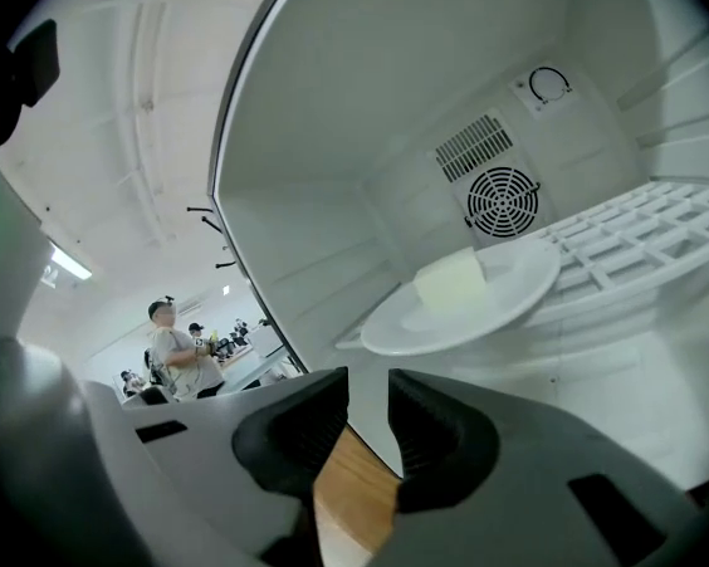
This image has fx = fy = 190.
Check whether the point at <288, 154> lies at a greater depth than the point at <285, 121>.
[A] Yes [B] No

A

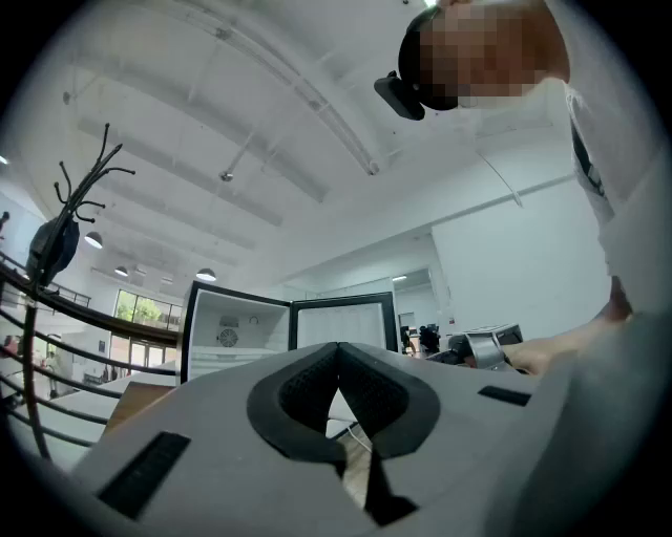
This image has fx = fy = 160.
Check whether the fridge at <236, 330> lies at a greater depth than the point at <464, 223>.
[A] No [B] Yes

A

